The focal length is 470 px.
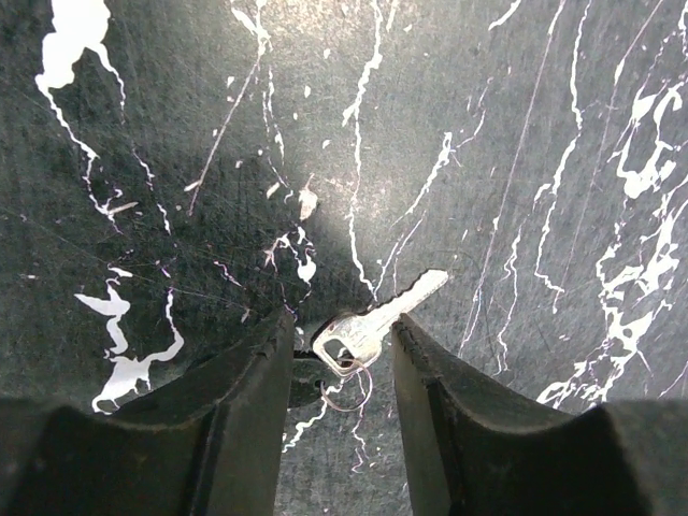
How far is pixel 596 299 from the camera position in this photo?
201 mm

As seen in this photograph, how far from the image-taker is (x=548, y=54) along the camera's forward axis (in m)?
0.140

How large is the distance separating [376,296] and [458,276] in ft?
0.105

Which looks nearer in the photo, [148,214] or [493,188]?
[148,214]

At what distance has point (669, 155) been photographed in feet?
0.581

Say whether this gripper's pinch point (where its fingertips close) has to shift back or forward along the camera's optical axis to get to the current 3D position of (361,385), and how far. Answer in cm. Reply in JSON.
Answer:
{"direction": "forward", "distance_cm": 2.6}

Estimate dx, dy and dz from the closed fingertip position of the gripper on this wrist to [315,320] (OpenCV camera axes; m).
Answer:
(-0.008, 0.002, 0.005)

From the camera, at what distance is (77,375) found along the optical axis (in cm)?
13.4

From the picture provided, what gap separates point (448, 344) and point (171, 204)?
0.115m

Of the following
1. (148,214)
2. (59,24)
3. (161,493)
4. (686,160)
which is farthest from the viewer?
(686,160)

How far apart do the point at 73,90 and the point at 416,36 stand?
8.6 cm

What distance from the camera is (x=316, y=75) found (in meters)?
0.120

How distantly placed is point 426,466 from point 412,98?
9.6 centimetres

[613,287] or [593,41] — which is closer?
[593,41]

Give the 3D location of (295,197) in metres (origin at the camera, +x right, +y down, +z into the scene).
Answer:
(-0.014, -0.017, 0.133)

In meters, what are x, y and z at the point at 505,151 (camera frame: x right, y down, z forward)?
(0.053, -0.035, 0.150)

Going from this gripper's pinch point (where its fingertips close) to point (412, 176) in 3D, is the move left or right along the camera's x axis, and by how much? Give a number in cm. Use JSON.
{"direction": "right", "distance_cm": 2.2}

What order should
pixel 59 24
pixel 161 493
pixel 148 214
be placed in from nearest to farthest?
pixel 161 493, pixel 59 24, pixel 148 214

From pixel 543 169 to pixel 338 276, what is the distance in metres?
0.080

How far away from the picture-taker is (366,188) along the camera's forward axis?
0.140m

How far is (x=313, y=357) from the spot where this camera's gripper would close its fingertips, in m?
0.021

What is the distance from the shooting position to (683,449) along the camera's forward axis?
0.101 feet

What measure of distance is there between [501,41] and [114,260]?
0.407 feet

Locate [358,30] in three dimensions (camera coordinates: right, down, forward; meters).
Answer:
(0.004, -0.058, 0.119)

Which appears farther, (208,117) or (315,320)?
(315,320)

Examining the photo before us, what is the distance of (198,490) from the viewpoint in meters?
0.058

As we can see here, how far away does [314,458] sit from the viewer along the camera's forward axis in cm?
18.4
